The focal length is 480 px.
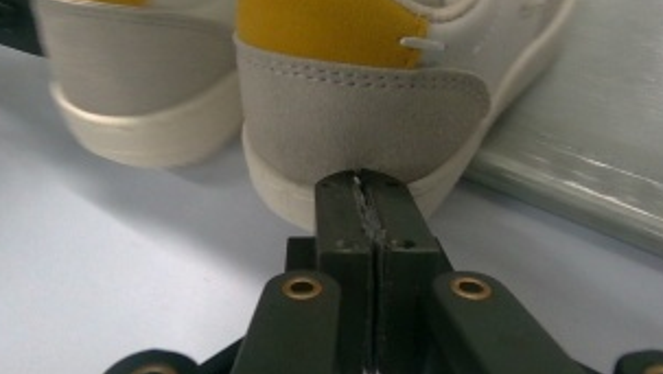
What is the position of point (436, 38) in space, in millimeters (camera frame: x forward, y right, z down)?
(98, 22, -31)

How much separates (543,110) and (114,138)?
5.53 inches

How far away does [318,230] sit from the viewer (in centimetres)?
8.1

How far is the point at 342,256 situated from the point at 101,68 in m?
0.10

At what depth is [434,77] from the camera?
0.09 m

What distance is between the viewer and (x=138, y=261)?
0.511 feet

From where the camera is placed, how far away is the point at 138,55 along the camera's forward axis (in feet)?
0.42

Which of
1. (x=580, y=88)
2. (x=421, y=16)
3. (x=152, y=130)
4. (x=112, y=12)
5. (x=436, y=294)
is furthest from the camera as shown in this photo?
(x=580, y=88)

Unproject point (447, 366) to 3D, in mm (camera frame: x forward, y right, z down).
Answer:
(67, 16, 25)

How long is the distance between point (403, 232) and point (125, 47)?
0.304 feet

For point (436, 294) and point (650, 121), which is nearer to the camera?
point (436, 294)

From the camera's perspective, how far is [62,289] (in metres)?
0.15

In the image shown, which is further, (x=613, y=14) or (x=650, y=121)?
(x=613, y=14)

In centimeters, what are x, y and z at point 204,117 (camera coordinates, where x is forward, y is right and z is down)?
(14.8, -4.0, -2.2)

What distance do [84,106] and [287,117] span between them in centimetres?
8.2

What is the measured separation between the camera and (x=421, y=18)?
94 mm

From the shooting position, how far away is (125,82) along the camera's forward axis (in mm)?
133

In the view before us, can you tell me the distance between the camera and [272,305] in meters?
0.07

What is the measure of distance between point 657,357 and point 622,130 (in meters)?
0.12

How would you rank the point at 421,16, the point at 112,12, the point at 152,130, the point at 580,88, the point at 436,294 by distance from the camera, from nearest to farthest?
the point at 436,294 → the point at 421,16 → the point at 112,12 → the point at 152,130 → the point at 580,88

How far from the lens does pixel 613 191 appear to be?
14.0 cm
